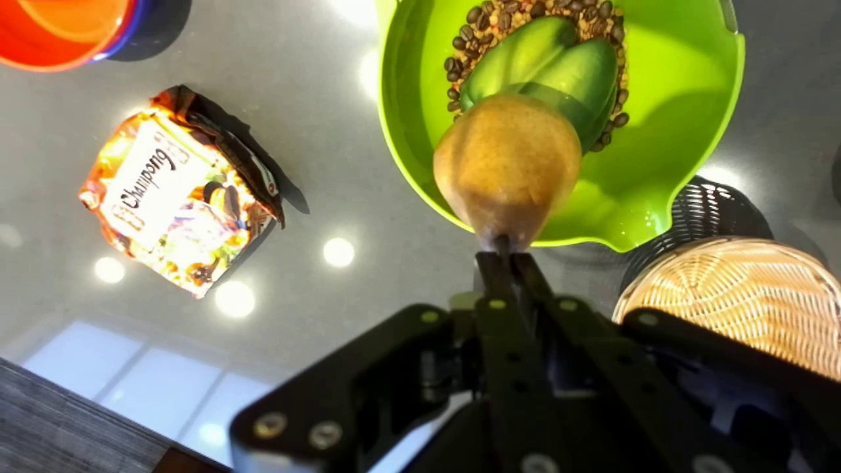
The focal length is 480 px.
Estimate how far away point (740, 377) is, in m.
0.101
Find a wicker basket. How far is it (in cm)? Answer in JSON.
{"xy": [729, 290], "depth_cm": 38.6}
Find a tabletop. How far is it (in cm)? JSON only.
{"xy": [381, 290], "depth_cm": 43.9}
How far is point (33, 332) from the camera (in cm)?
53.5
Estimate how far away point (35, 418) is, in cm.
230.4
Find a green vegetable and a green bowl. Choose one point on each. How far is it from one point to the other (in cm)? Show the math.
Green vegetable: pixel (578, 79), depth ≈ 28.2 cm
Green bowl: pixel (686, 73), depth ≈ 27.6 cm
Offset in the image plane ≈ 6.0 cm
Depth offset = 28.2 − 27.6 = 0.6 cm
Straight-line distance = √(offset in the image plane² + depth offset²) = √(6.0² + 0.6²) = 6.0 cm
